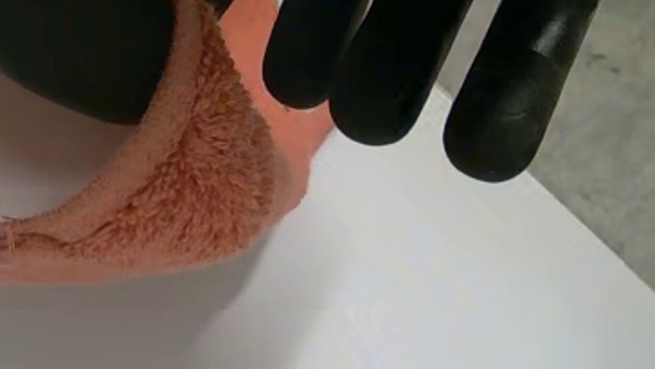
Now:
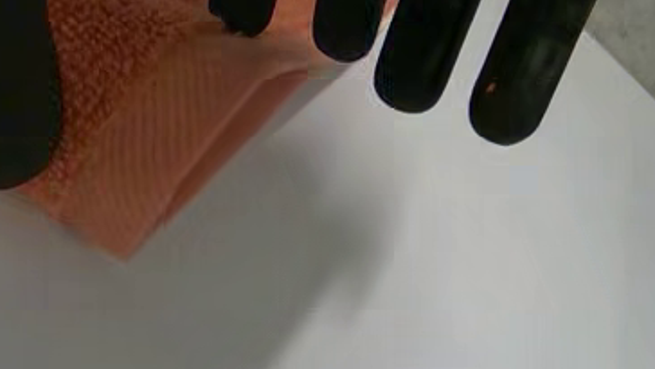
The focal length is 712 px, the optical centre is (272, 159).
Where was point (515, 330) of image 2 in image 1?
out of view
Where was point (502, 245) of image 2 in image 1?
out of view
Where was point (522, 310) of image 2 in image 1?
out of view
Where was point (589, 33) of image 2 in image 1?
[553, 194]
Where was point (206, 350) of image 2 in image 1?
out of view
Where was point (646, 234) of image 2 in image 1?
out of view
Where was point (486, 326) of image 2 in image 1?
out of view
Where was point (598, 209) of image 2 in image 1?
out of view
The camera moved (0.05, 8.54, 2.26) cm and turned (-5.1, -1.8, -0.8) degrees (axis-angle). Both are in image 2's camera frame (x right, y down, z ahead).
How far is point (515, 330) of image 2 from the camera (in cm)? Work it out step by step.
Match in image 1: out of view, so can't triangulate
Estimated depth: about 22.6 cm
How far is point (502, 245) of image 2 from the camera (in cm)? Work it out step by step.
Match in image 1: out of view, so can't triangulate
Estimated depth: about 25.1 cm
